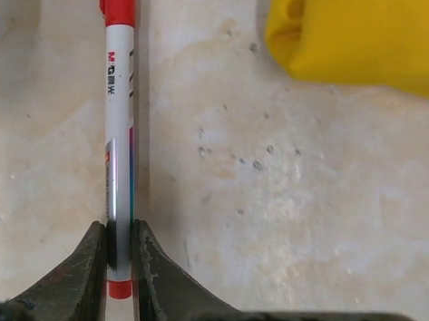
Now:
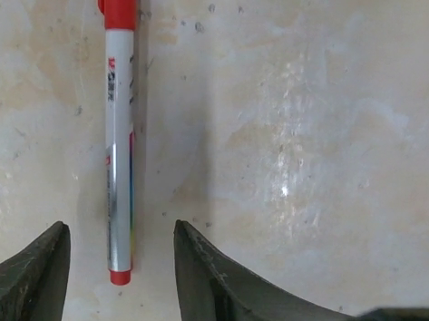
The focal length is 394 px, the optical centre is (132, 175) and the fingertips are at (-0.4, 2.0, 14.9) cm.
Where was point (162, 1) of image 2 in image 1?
[222, 141]
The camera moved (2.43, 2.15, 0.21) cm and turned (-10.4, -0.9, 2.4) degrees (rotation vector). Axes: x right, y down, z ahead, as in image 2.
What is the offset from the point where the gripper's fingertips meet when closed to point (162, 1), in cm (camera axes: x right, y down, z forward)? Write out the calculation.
Match in image 1: (222, 141)
Lens distortion: small
Corrected for the turn = (222, 141) rotated by (10.4, 0.9, -2.4) degrees = (229, 63)
Disparity in x = 229 - 162 = 67 px
Pixels from centre = 229 - 132 = 97 px
Depth = (focal length × move right - pixels from centre × move ahead) / disparity = (394 × 2.43 - 97 × 0.21) / 67 = (957.42 - 20.37) / 67 = 937.05 / 67 = 14.0 cm
Right of the camera = (x - centre x) × depth / focal length = (162 - 132) × 14.0 / 394 = 1.1 cm
Down from the camera = (y - centre y) × depth / focal length = (1 - 175) × 14.0 / 394 = -6.2 cm
From the fingertips = (right, down, depth) - fingertips = (1.1, -6.2, 14.0) - (-0.4, 2.0, 14.9) = (1.5, -8.2, -0.9) cm
Is that point where the fingertips would close? no
